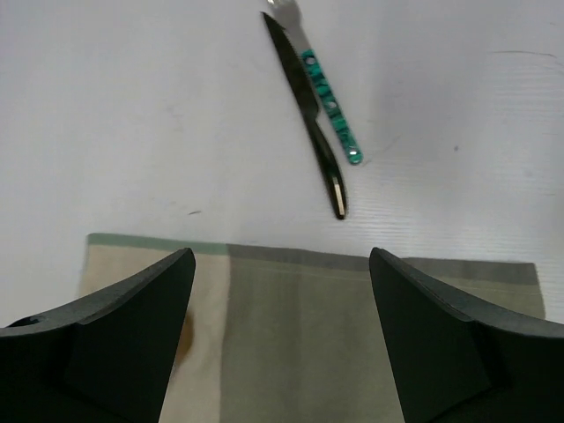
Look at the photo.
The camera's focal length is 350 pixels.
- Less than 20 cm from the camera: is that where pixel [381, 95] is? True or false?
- False
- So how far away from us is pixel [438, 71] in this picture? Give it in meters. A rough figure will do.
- Around 0.30 m
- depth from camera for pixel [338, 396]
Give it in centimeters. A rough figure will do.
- Around 28 cm
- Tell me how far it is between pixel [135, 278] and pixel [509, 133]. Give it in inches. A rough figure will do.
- Around 12 in
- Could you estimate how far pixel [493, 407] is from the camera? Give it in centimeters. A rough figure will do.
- Around 7 cm
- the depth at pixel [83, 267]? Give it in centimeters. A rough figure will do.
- Around 35 cm
